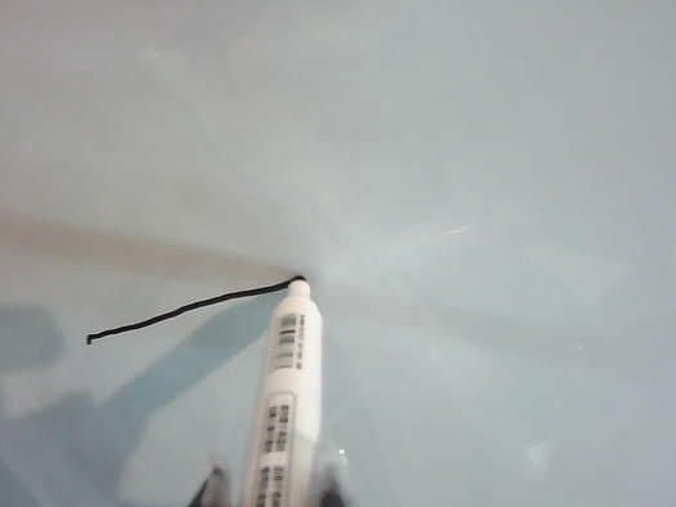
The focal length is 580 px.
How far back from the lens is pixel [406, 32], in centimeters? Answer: about 16.4 centimeters
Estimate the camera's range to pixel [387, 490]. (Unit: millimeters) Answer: about 220 millimeters
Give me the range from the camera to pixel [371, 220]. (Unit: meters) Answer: about 0.186 meters
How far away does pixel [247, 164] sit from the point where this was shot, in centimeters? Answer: about 19.0 centimeters
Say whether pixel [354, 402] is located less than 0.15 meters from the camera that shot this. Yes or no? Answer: no
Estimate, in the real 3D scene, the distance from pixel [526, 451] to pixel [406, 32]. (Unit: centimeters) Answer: about 14.0 centimeters
